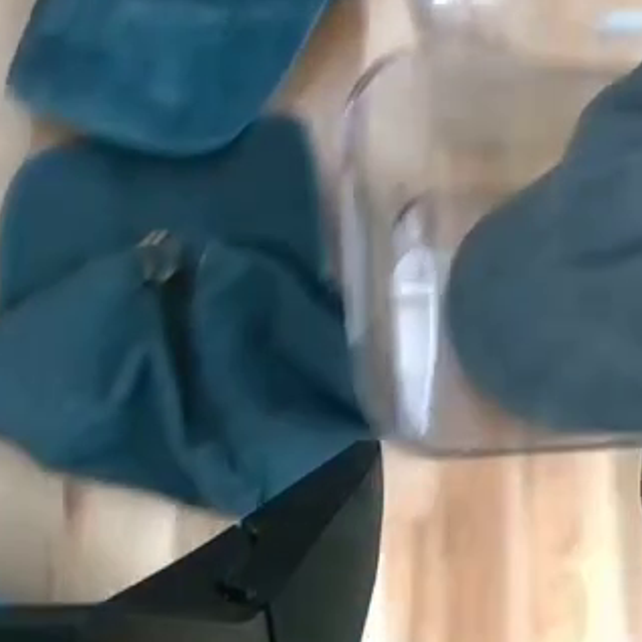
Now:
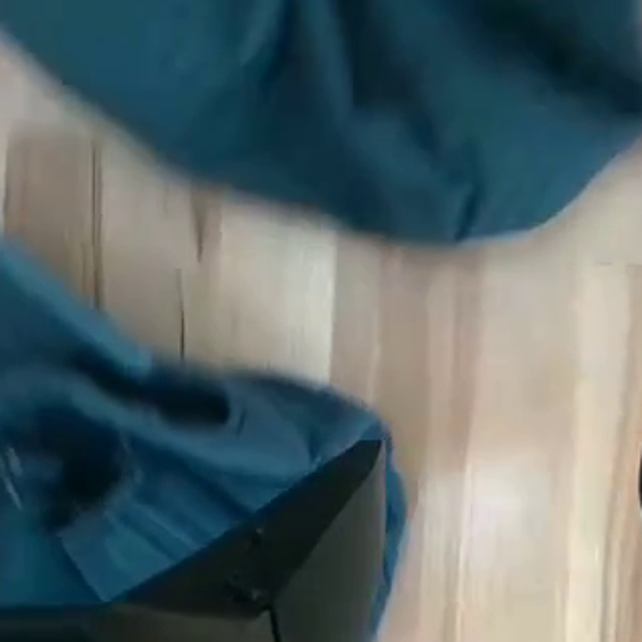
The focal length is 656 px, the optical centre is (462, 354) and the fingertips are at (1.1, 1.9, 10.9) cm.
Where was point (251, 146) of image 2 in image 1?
[111, 458]
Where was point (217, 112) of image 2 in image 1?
[88, 438]
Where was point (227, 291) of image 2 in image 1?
[89, 547]
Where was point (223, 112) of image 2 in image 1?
[93, 438]
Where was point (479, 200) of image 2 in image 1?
[266, 493]
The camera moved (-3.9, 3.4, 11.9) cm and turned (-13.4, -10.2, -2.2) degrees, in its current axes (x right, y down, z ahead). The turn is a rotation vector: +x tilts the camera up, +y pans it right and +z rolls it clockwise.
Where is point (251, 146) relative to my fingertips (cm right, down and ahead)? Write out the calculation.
In image 1: (111, 458)
Lens distortion: small
Without the rotation = (111, 458) rotated by (13.4, 10.2, 2.2) degrees = (251, 291)
Shift in y = 291 - 146 = 145 px
Pixels from centre = 291 - 354 = -63 px
Depth = (focal length * move down - pixels from centre * move ahead) / shift = (656 * 3.4 - (-63) * 11.9) / 145 = (2230.4 - (-749.7)) / 145 = 2980.1 / 145 = 20.6 cm
Right of the camera = (x - centre x) * depth / focal length = (251 - 462) * 20.6 / 656 = -6.6 cm
Down from the camera = (y - centre y) * depth / focal length = (146 - 354) * 20.6 / 656 = -6.5 cm
Offset = (right, down, depth) - fingertips = (-6.6, -6.5, 20.6) - (1.1, 1.9, 10.9) = (-7.7, -8.4, 9.7) cm
Would the fingertips close on that exact spot? no
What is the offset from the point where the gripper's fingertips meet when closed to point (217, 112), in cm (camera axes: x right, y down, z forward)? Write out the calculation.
In image 1: (88, 438)
Lens distortion: small
Without the rotation = (88, 438) rotated by (13.4, 10.2, 2.2) degrees = (230, 272)
Shift in y = 272 - 112 = 160 px
Pixels from centre = 272 - 354 = -82 px
Depth = (focal length * move down - pixels from centre * move ahead) / shift = (656 * 3.4 - (-82) * 11.9) / 160 = (2230.4 - (-975.8)) / 160 = 3206.2 / 160 = 20.0 cm
Right of the camera = (x - centre x) * depth / focal length = (217 - 462) * 20.0 / 656 = -7.5 cm
Down from the camera = (y - centre y) * depth / focal length = (112 - 354) * 20.0 / 656 = -7.4 cm
Offset = (right, down, depth) - fingertips = (-7.5, -7.4, 20.0) - (1.1, 1.9, 10.9) = (-8.6, -9.3, 9.1) cm
Would the fingertips close on that exact spot? no
